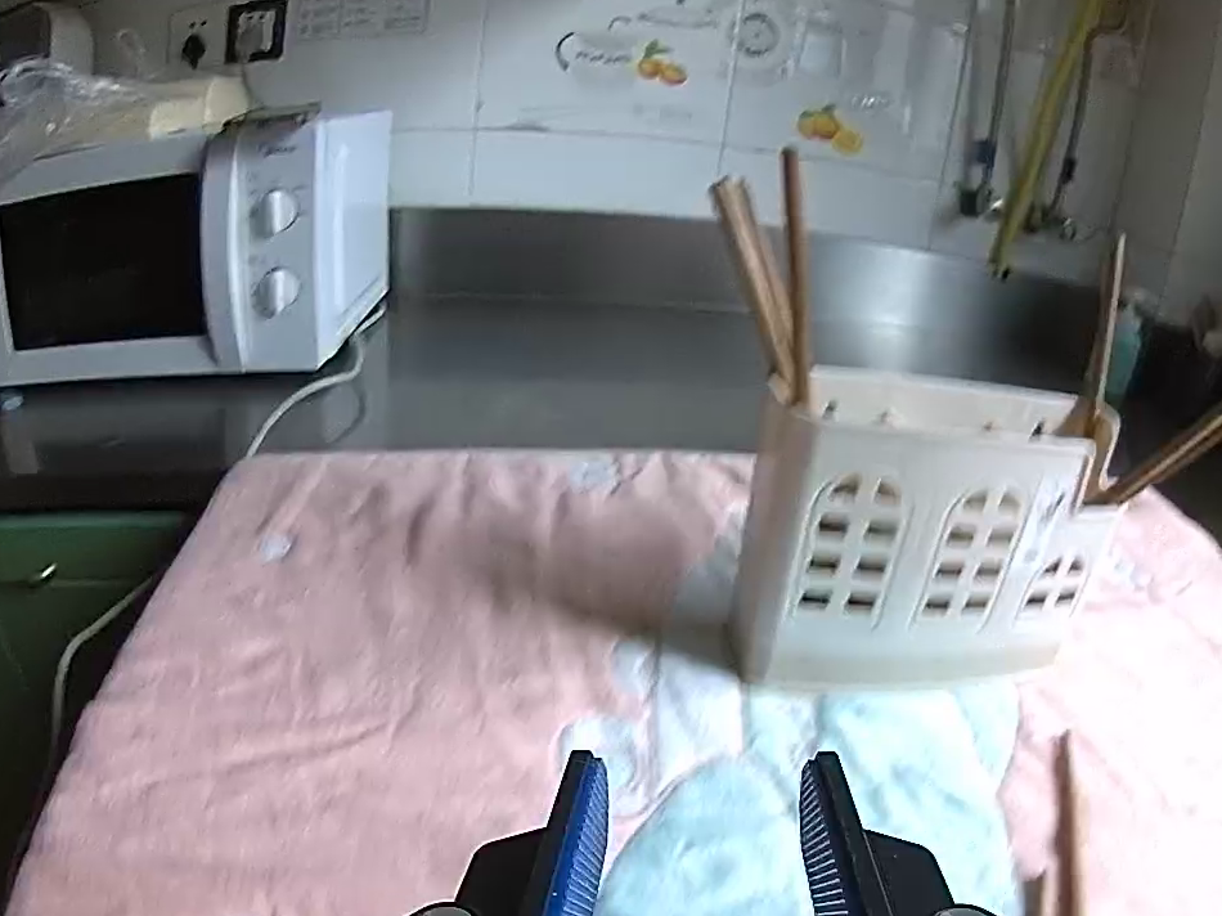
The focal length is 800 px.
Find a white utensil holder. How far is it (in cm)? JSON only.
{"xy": [921, 535], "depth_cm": 34.3}
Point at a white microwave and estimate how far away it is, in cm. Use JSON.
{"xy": [234, 250], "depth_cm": 57.6}
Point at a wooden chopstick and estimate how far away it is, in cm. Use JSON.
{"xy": [1213, 430], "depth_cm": 32.4}
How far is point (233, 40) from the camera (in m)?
0.720
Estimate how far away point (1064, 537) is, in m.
0.362
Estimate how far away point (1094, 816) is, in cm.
33.1
